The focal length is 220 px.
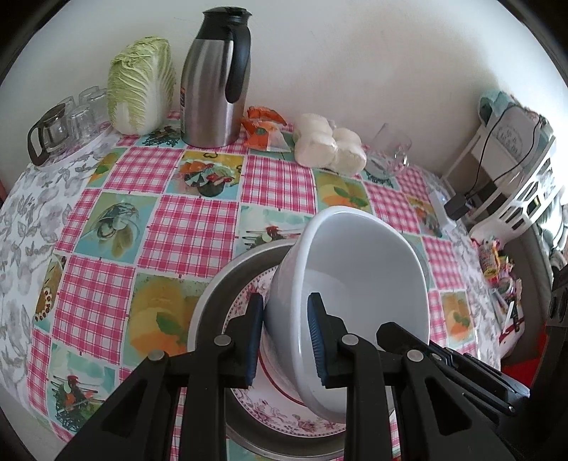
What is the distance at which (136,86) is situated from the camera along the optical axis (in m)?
0.24

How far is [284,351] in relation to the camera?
0.08 metres

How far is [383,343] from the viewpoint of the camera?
0.13 metres

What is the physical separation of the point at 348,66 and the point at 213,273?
0.54m

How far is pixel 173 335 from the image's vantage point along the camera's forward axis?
0.665 ft

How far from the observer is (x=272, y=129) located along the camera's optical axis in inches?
14.89

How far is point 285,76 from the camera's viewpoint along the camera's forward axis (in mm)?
411

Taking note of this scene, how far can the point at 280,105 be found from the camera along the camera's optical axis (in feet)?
1.57

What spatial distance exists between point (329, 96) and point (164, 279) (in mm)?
544

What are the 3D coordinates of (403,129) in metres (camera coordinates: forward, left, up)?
(0.521, -0.363, 0.345)

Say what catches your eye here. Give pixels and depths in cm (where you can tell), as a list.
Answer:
- large white bowl (355, 283): 15.5 cm
- steel thermos jug (213, 82): 26.9 cm
- bag (330, 143): 35.9 cm
- cabbage (140, 85): 24.1 cm
- floral plate (284, 415): 15.2 cm
- glass pot (49, 136)

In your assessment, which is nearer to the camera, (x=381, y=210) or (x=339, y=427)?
(x=339, y=427)

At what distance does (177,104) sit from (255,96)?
202 millimetres

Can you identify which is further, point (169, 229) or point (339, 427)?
point (169, 229)

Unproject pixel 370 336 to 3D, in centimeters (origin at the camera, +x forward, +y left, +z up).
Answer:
(14.6, -6.6, -7.0)

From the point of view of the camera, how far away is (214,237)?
279mm

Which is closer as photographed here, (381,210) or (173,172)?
(173,172)

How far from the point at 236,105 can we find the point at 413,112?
501 mm
